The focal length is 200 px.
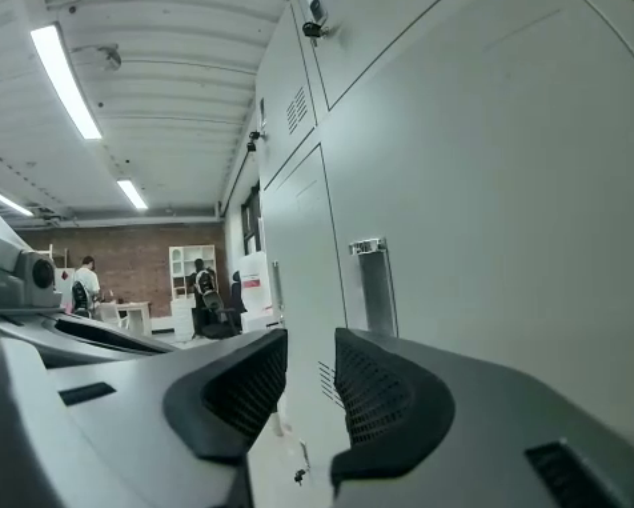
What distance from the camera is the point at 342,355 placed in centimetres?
10.1

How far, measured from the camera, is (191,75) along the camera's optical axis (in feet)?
3.79

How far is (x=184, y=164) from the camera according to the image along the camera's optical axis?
2526 millimetres

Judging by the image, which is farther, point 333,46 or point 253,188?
point 253,188

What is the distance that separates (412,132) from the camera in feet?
0.43

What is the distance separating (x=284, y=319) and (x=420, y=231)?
0.35 metres

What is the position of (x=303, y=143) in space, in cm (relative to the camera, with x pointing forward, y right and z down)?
(28.8, -2.1, -17.4)

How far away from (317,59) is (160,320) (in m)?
4.94

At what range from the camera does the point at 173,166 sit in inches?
97.31

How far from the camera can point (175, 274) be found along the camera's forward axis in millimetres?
3670

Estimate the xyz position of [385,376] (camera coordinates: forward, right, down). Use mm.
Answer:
(72, 27, 48)

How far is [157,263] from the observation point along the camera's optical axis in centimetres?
358.4

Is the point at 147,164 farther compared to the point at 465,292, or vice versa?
the point at 147,164

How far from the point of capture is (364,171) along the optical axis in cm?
18.4

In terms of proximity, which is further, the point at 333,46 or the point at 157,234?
the point at 157,234

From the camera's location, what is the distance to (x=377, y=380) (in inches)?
2.99

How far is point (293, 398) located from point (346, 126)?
0.55m

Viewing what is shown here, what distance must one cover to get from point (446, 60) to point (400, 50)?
0.06 meters

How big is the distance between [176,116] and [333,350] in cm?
256.9

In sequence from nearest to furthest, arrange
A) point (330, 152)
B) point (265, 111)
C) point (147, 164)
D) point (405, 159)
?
point (405, 159) → point (330, 152) → point (265, 111) → point (147, 164)

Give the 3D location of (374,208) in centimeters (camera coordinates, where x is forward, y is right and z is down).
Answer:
(17.7, 5.3, -4.1)

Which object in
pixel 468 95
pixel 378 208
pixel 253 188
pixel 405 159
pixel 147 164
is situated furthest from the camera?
pixel 253 188

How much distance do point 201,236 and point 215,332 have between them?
254.5 cm
